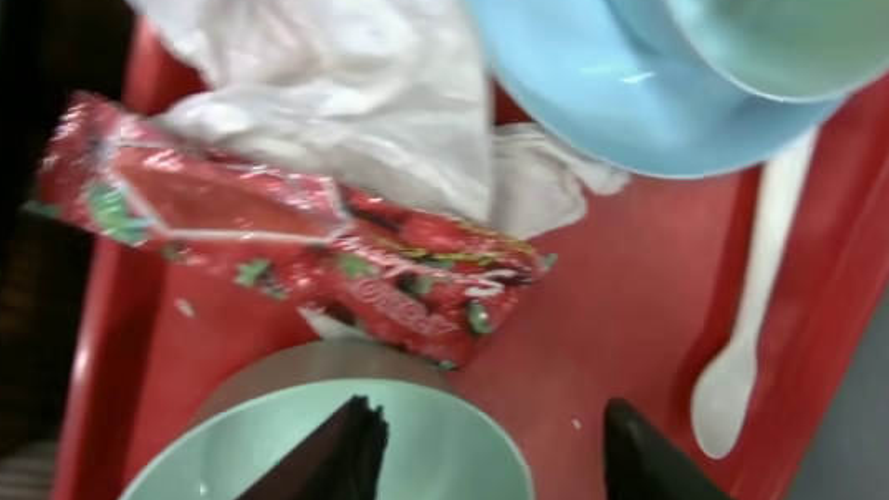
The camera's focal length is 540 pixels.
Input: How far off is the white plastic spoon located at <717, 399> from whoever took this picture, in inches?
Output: 9.3 inches
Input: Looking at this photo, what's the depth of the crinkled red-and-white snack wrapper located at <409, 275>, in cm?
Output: 16.3 centimetres
